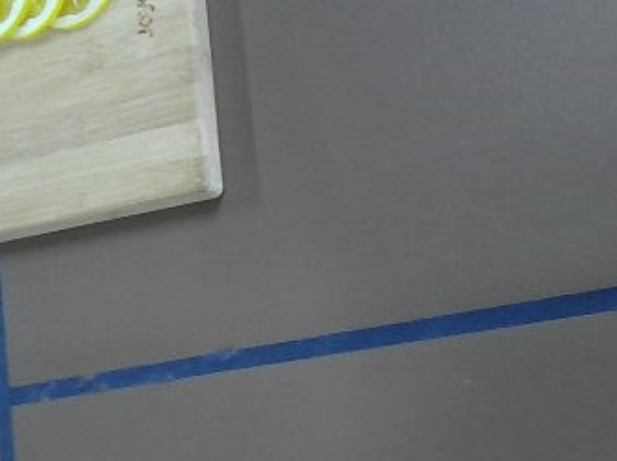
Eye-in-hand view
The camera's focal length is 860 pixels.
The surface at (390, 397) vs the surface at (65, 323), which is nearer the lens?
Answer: The surface at (390, 397)
